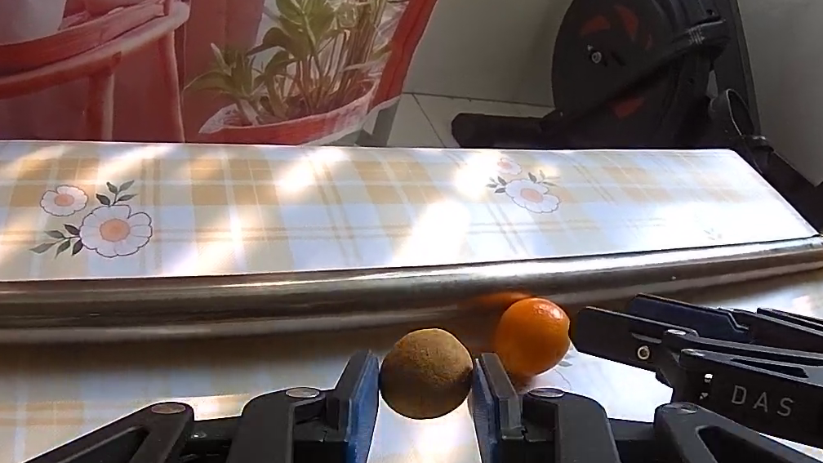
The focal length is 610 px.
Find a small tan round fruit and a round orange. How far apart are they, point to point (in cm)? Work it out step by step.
Small tan round fruit: pixel (425, 374), depth: about 13.9 cm
Round orange: pixel (530, 340), depth: about 26.4 cm
Gap across the image: about 5.0 cm
Depth gap = 26.4 - 13.9 = 12.5 cm
Straight-line distance = sqrt(gap across the image^2 + depth gap^2) = sqrt(5.0^2 + 12.5^2) = 13.5 cm
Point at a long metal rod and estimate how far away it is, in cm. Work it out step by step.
Pixel: (239, 304)
Opposite edges: (337, 270), (340, 329)
Size in pixels = sqrt((340 - 337)^2 + (329 - 270)^2) = 59 px
Real size: about 2.5 cm
Depth = focal length * real size / size in pixels = 610 * 2.5 / 59 = 25.8 cm
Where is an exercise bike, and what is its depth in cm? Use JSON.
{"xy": [647, 60], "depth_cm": 110.5}
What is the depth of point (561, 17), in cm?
143.3
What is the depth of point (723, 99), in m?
0.79
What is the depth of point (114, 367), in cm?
21.8
